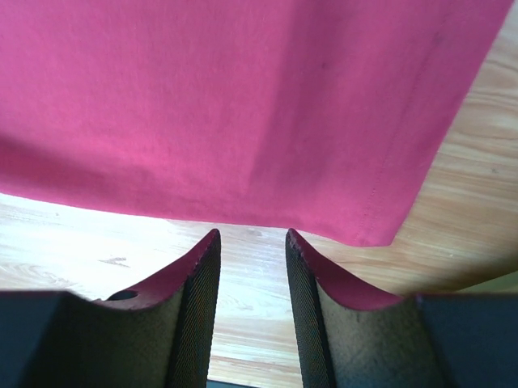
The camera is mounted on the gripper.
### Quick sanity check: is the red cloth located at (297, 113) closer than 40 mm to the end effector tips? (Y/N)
N

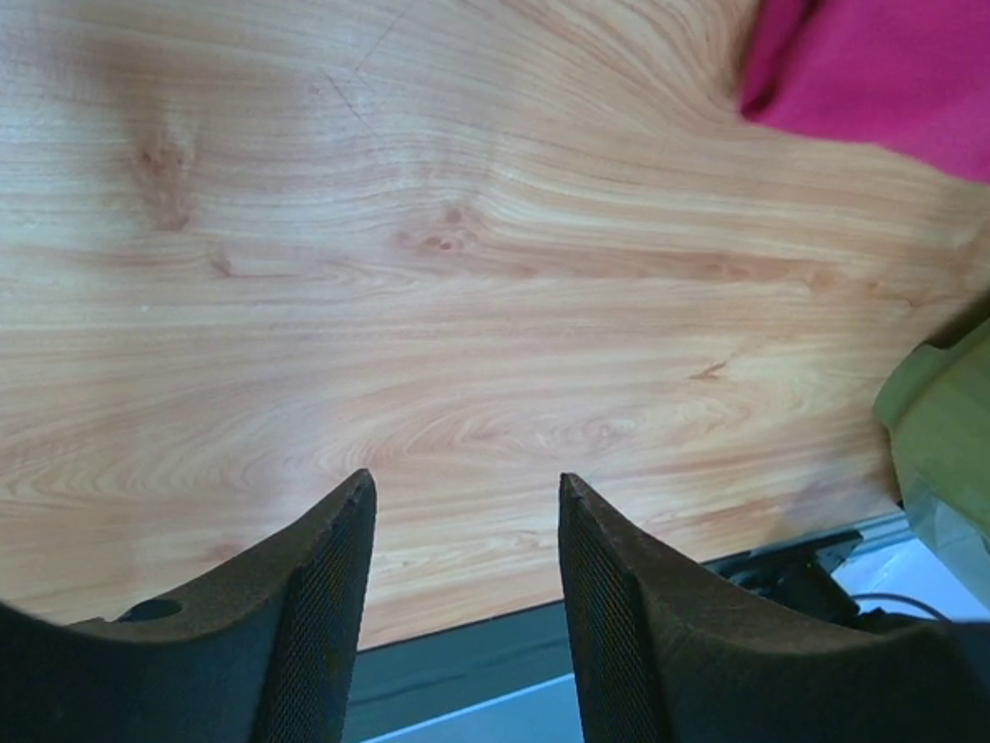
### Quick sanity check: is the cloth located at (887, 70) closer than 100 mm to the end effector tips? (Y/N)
N

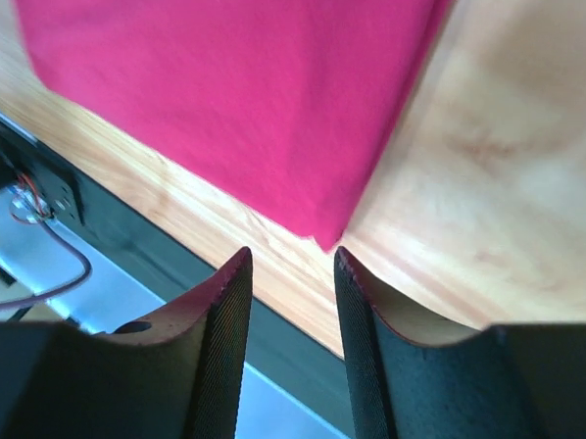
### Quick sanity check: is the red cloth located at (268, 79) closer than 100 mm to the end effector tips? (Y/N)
Y

